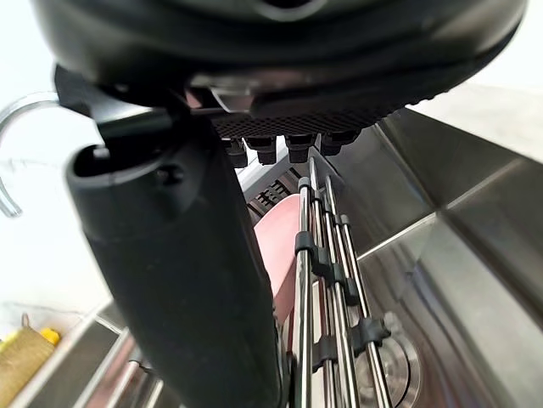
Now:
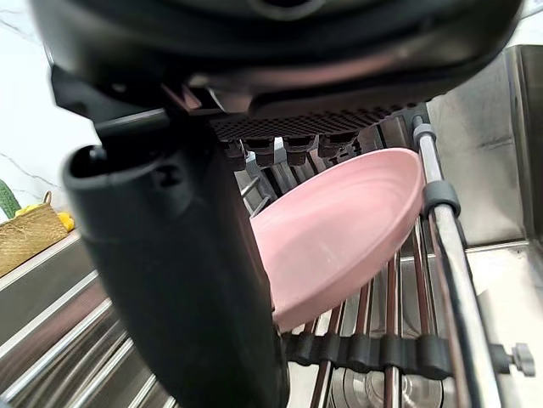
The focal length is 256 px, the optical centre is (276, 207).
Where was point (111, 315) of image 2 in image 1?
[118, 406]
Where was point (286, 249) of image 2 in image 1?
hidden
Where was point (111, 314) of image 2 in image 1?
[118, 405]
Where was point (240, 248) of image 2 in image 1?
on the gripper
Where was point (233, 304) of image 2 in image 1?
on the gripper
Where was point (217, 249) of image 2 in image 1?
on the gripper
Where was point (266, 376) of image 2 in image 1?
on the gripper
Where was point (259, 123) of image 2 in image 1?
on the gripper
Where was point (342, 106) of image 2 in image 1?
on the gripper
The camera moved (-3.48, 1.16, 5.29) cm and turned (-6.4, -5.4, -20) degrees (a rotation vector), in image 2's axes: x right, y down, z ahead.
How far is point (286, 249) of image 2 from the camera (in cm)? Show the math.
In image 1: hidden, so can't triangulate
Depth by eye ≈ 23.6 cm
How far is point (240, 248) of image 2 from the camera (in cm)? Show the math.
In image 1: it moves with the camera, so can't triangulate
Depth by eye ≈ 6.4 cm
